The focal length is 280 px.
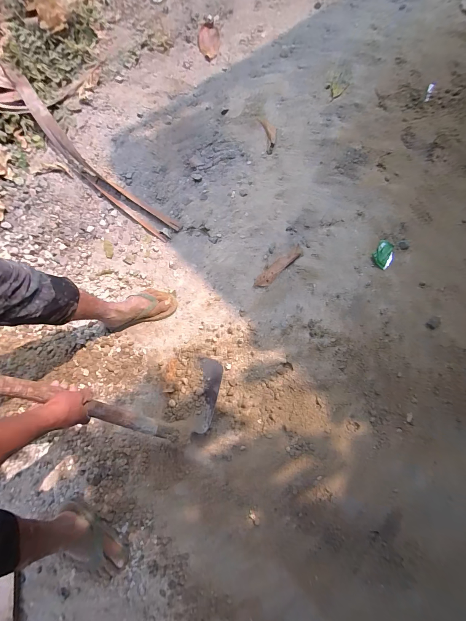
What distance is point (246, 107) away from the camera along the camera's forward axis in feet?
3.938

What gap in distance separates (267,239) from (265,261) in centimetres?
9.2

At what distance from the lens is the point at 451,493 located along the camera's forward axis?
0.757m

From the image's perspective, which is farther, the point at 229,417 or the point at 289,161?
the point at 289,161

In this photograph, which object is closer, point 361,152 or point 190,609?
point 190,609

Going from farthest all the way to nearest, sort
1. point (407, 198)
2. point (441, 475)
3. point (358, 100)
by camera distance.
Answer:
1. point (358, 100)
2. point (407, 198)
3. point (441, 475)

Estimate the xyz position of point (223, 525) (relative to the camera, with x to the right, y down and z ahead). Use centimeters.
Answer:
(-2.8, 64.5, 83.2)

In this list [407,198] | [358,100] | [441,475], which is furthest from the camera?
[358,100]

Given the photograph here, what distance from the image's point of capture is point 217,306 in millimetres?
995

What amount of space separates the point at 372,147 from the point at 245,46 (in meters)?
0.779

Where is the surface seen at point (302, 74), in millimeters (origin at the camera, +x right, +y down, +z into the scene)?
(321, -1083, 1272)

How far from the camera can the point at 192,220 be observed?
1088 mm

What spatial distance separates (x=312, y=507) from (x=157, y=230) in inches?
42.21

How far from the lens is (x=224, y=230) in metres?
1.077

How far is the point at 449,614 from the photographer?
0.728 m

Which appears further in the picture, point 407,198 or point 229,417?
point 407,198

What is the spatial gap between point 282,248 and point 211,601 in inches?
43.46

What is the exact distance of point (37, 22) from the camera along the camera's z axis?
4.161 ft

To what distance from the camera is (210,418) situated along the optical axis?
83.1 centimetres

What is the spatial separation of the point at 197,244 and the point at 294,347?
53.0 cm

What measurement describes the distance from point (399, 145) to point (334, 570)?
1504 mm

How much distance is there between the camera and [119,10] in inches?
52.92

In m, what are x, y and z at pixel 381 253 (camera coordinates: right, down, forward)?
(0.517, -0.197, 0.967)
